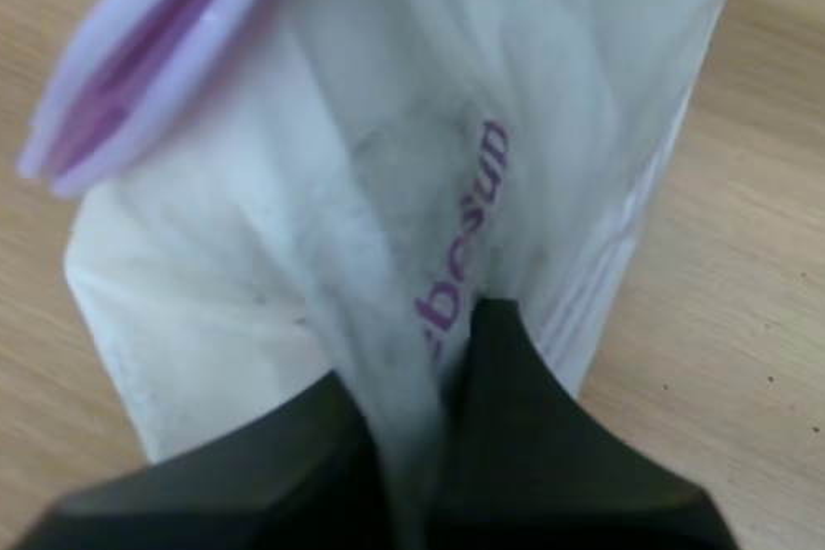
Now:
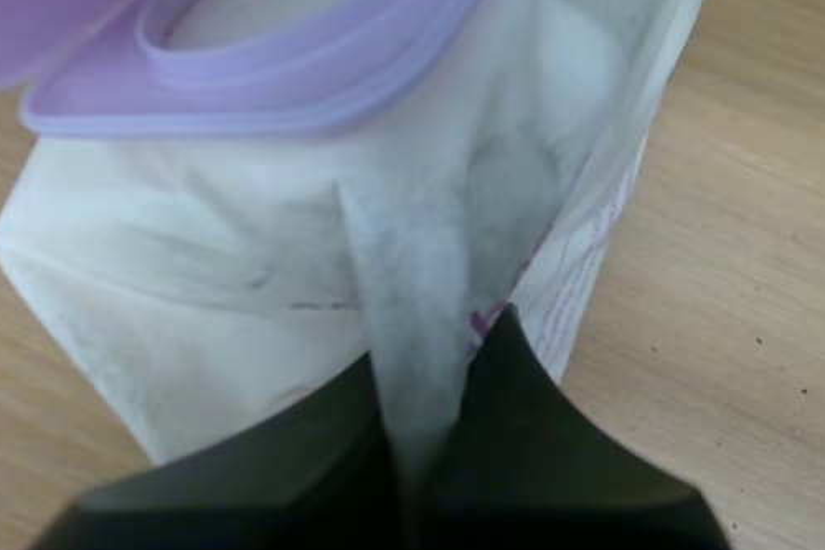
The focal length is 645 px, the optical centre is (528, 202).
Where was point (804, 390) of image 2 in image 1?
[816, 428]
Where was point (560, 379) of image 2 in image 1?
hidden
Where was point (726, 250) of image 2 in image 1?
[736, 288]
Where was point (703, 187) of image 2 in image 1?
[713, 226]
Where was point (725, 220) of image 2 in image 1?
[734, 259]
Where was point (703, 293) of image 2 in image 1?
[714, 331]
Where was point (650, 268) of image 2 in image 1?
[663, 307]
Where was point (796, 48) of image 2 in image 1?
[801, 89]
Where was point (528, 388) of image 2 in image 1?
on the gripper
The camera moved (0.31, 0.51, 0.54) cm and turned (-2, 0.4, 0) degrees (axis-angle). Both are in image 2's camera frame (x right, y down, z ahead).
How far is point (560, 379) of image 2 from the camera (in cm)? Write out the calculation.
Same point in image 1: hidden, so can't triangulate
Estimated depth ≈ 16.2 cm
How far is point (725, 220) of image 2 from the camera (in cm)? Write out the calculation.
Same point in image 1: (734, 259)
Lens distortion: small
Corrected for the turn = (734, 259) rotated by (2, -0.4, 0) degrees = (729, 236)
Disparity in y = 236 − 220 = 16 px
Pixels from centre = 236 − 202 = 34 px
Depth = (focal length × move down − pixels from centre × move ahead) ÷ disparity = (645 × 0.51 − 34 × 0.54) ÷ 16 = (328.95 − 18.36) ÷ 16 = 310.59 ÷ 16 = 19.4 cm
